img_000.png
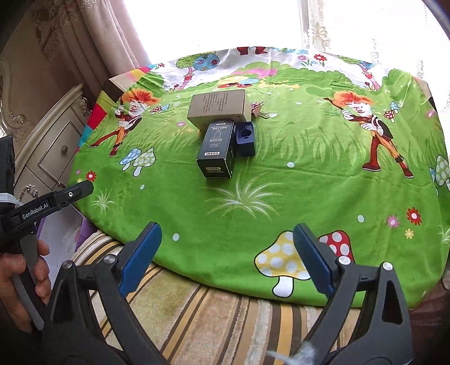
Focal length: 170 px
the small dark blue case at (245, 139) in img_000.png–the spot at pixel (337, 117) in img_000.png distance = 19.6 centimetres.
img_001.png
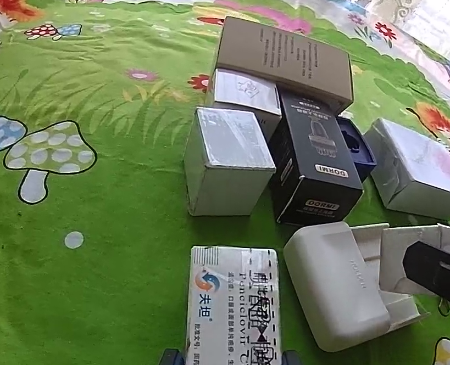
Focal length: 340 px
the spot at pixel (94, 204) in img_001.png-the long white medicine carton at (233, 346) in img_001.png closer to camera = The long white medicine carton at (233, 346) in img_001.png.
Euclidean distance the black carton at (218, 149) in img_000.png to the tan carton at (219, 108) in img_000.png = 8.0 centimetres.
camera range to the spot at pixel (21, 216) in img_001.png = 15.1 centimetres.
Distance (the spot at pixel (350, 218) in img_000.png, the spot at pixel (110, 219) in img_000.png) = 34.6 centimetres.
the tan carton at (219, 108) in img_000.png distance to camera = 25.5 centimetres.
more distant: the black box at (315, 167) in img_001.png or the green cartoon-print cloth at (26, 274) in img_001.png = The black box.
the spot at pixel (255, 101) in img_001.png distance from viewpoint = 19.4 centimetres.
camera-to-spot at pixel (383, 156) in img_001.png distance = 23.1 centimetres.
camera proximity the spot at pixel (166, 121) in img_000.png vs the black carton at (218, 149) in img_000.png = The black carton at (218, 149) in img_000.png.
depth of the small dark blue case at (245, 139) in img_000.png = 24.0 centimetres.
